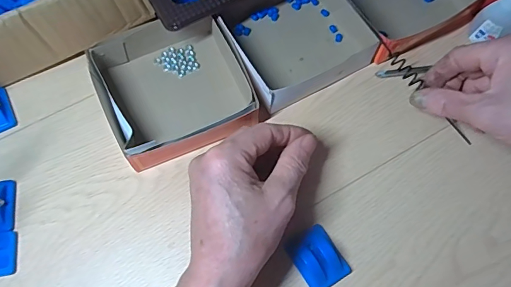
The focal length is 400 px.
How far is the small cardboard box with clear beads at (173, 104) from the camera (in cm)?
36.0
